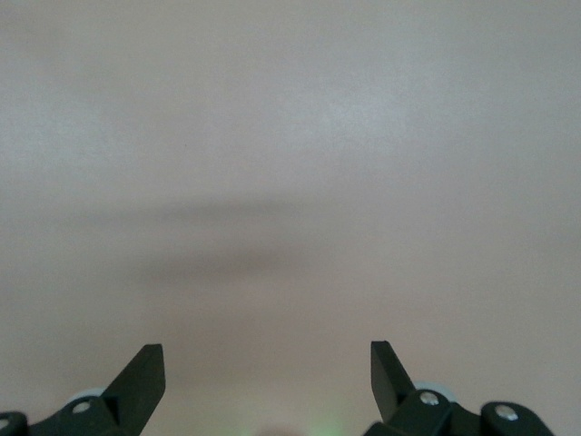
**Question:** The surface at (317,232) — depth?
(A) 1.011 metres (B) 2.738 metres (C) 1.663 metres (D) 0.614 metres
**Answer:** D

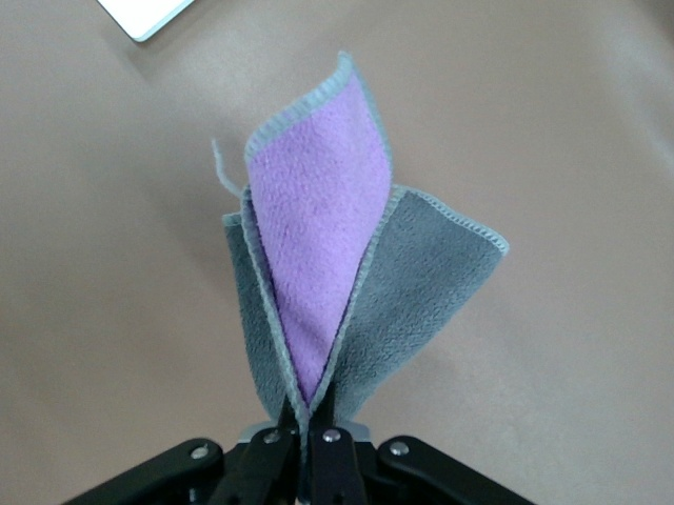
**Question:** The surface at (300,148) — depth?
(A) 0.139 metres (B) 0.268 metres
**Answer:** A

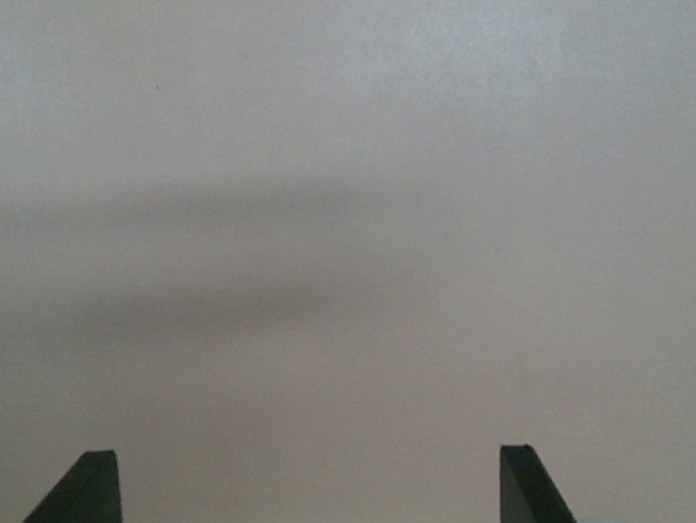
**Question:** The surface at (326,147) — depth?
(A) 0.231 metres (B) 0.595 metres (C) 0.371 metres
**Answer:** B

